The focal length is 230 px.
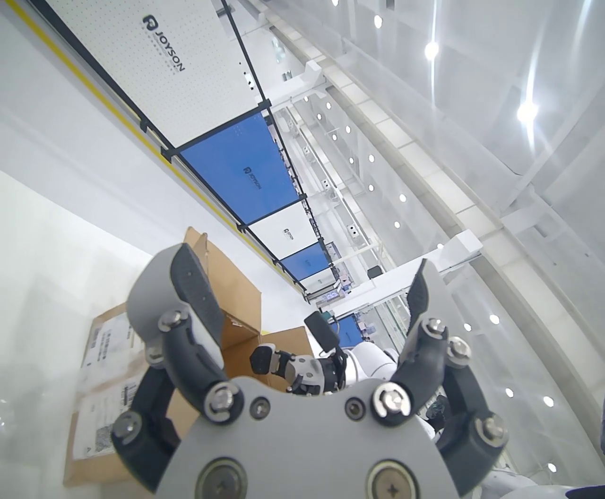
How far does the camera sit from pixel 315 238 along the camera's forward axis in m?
4.30

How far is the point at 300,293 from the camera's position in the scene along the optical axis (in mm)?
5754

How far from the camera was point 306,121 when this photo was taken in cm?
815.1

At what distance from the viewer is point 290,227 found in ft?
12.59

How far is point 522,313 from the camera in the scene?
14.730ft

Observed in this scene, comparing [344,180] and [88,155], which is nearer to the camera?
[88,155]

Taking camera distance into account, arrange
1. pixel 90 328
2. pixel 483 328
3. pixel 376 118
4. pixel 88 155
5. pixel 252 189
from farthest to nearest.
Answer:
pixel 376 118 → pixel 483 328 → pixel 252 189 → pixel 88 155 → pixel 90 328

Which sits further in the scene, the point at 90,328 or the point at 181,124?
the point at 181,124

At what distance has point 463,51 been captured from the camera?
152.45 inches

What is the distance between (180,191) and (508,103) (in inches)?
212.53

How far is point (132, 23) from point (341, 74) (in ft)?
23.42

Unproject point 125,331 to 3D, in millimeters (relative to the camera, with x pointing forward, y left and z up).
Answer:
(305, 258, -116)

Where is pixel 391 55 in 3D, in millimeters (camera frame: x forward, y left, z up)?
(5309, -2021, 4802)

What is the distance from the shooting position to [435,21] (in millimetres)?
3984

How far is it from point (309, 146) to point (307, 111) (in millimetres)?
1601

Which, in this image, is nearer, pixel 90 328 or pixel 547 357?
pixel 90 328

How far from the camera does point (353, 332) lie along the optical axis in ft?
21.41

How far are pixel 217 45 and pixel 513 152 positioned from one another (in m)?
5.13

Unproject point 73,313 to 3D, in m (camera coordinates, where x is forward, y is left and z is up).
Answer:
(0.336, 0.374, -0.101)

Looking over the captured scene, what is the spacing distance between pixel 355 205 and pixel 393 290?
126.50 inches

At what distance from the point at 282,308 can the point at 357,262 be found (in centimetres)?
396.1

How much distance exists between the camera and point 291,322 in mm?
3949

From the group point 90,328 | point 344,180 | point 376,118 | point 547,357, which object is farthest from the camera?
point 344,180
